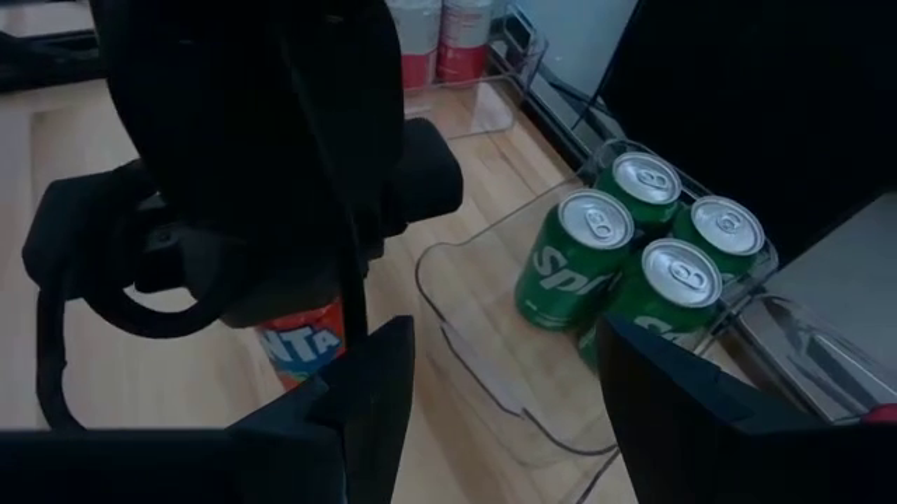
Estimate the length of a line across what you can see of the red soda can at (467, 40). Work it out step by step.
Real size ≈ 5.6 cm
Edge pixels: (441, 38), (487, 43)
Size in the image = sqrt((487 - 441)^2 + (43 - 38)^2) = 46 px
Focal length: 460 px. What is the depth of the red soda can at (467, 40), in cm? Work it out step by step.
Depth = focal length * real size / size in the image = 460 * 5.6 / 46 = 56.0 cm
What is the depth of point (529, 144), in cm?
55.2
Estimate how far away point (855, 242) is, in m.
1.52
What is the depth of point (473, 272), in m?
0.44
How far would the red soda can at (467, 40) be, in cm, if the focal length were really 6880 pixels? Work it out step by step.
Depth = focal length * real size / size in the image = 6880 * 5.6 / 46 = 837.6 cm
